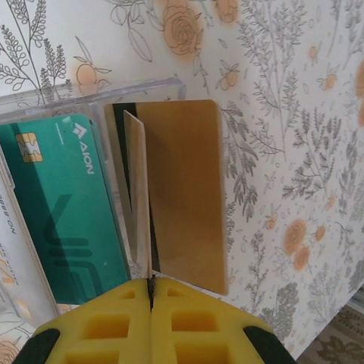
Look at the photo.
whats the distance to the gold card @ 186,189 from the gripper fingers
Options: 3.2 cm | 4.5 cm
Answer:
4.5 cm
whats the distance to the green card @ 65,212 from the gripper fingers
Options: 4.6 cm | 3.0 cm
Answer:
4.6 cm
